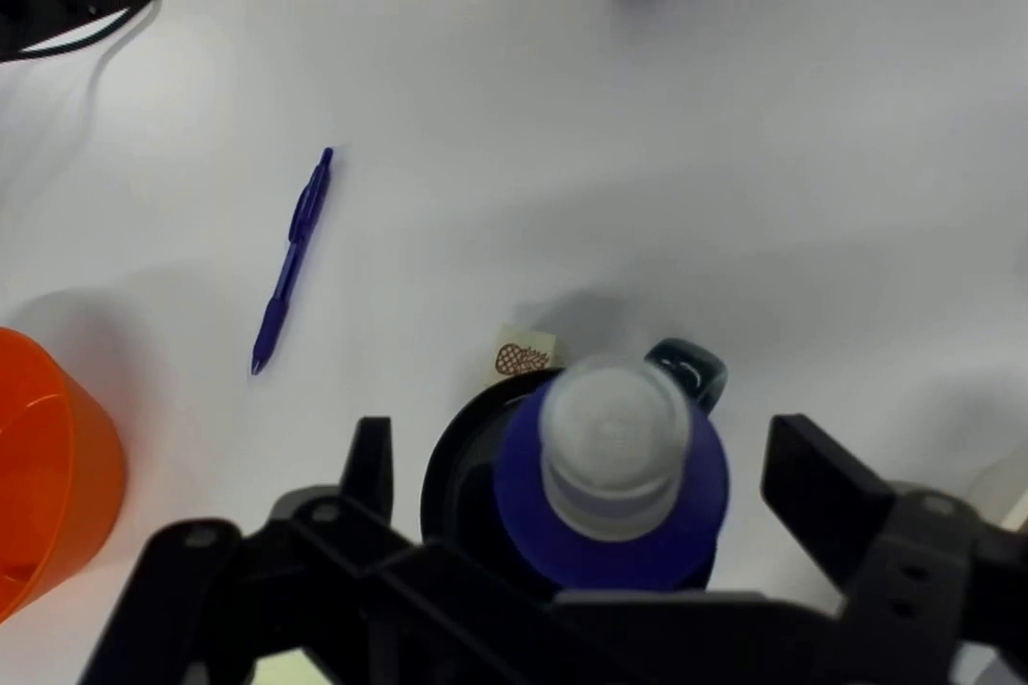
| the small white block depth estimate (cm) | 32 |
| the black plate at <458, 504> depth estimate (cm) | 25 |
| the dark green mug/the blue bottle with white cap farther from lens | dark green mug |
